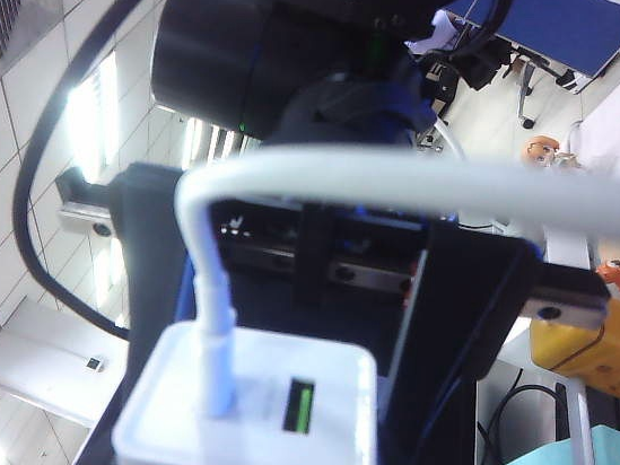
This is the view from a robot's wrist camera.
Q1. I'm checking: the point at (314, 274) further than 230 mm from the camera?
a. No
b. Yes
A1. a.

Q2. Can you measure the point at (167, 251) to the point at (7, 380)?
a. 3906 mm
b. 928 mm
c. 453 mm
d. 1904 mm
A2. a.

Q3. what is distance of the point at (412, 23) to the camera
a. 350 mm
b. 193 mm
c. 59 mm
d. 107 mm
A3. b.

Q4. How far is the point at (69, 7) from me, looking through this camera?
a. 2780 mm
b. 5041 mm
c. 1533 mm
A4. a.

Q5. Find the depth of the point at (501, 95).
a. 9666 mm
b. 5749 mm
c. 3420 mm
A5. c.

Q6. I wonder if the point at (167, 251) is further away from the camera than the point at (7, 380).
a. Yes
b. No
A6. b.

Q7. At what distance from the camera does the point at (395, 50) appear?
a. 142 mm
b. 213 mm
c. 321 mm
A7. b.

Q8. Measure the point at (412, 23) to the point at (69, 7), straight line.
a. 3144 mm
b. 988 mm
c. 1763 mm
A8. a.

